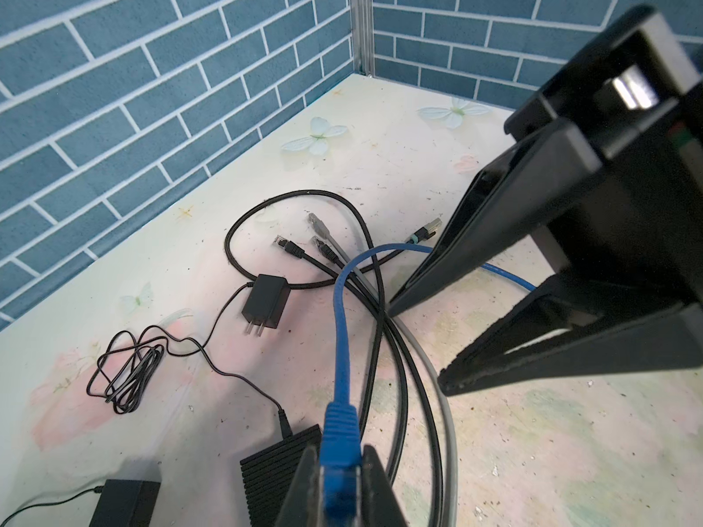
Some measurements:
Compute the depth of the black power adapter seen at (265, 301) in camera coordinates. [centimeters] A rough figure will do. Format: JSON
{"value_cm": 31}

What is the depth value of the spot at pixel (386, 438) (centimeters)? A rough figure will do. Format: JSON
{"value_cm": 25}

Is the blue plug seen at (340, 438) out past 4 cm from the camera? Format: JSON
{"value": true}

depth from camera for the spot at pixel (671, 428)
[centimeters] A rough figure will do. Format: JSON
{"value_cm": 24}

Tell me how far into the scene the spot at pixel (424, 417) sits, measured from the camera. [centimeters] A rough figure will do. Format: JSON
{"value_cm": 26}

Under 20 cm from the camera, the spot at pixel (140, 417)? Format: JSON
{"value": false}

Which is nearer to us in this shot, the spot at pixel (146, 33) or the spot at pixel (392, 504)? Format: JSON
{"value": "spot at pixel (392, 504)"}

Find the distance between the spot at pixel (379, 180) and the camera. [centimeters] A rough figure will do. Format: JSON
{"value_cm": 45}

